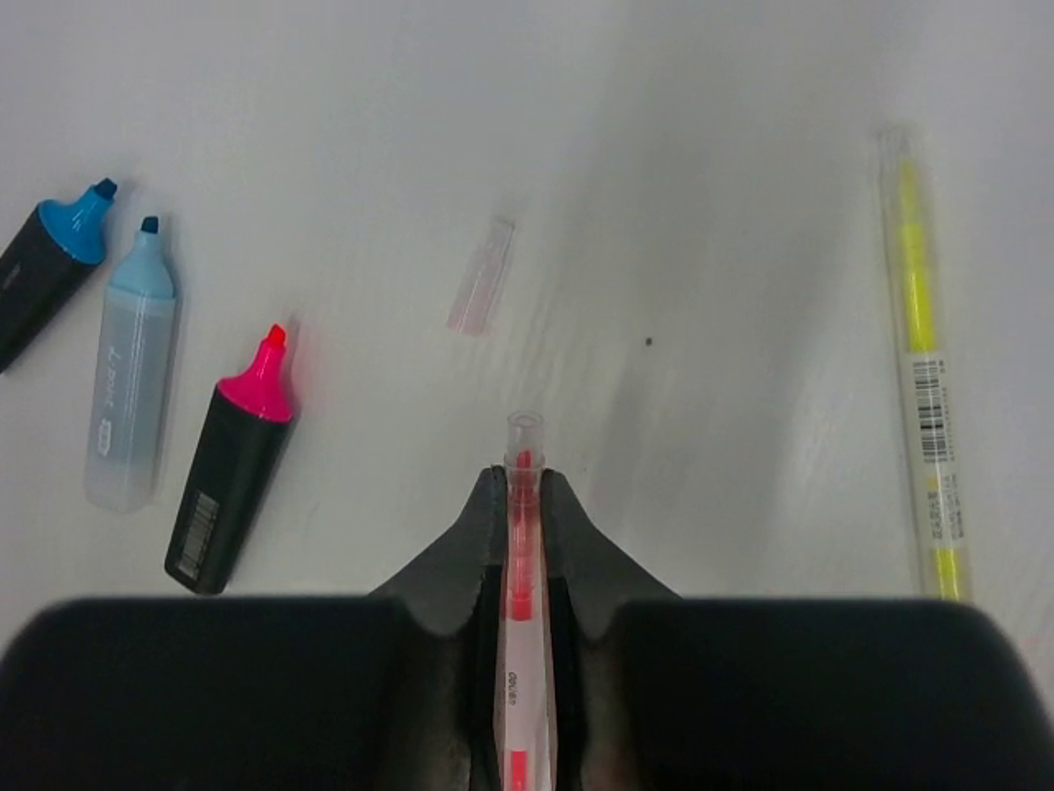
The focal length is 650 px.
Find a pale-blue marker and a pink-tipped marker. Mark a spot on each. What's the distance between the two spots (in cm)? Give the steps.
Pale-blue marker: pixel (129, 388), depth ≈ 21.6 cm
Pink-tipped marker: pixel (239, 460), depth ≈ 20.4 cm
Difference in the image plane ≈ 4.9 cm
Depth difference = 21.6 - 20.4 = 1.2 cm
Total distance = √(difference in the image plane² + depth difference²) = √(4.9² + 1.2²) = 5.0 cm
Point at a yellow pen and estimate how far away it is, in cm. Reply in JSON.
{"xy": [923, 379], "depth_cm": 15.8}
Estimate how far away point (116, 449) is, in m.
0.22
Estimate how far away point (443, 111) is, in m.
0.18
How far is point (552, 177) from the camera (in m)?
0.18
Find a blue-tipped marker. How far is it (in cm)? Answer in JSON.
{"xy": [50, 264], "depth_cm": 21.7}
